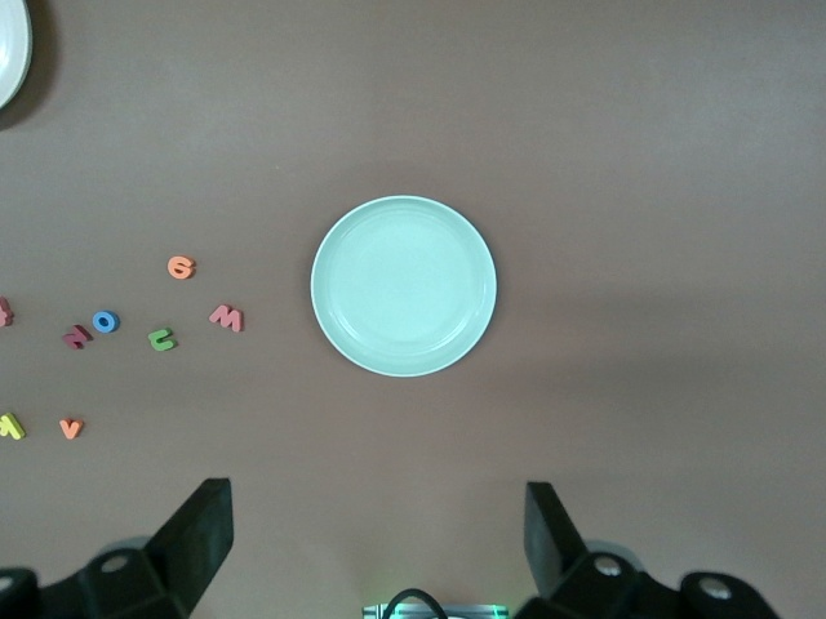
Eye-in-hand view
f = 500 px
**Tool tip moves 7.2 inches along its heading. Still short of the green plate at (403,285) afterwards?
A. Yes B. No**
A.

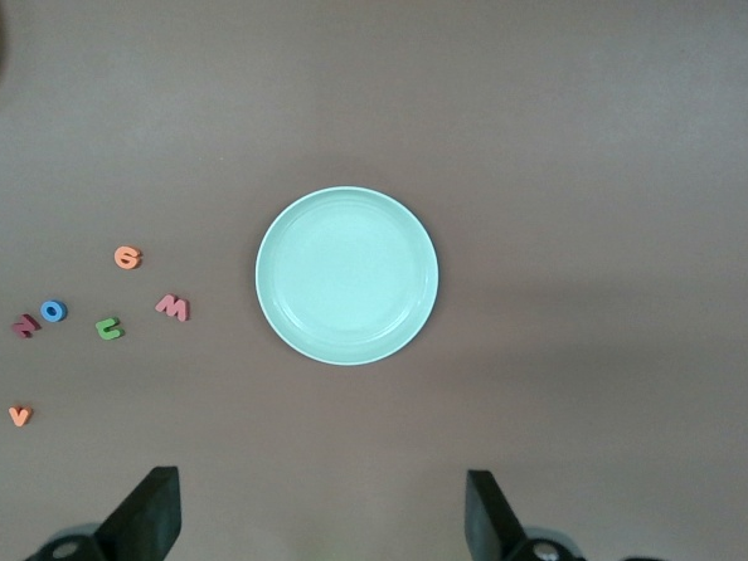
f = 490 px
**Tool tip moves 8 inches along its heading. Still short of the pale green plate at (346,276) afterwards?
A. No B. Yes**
B.

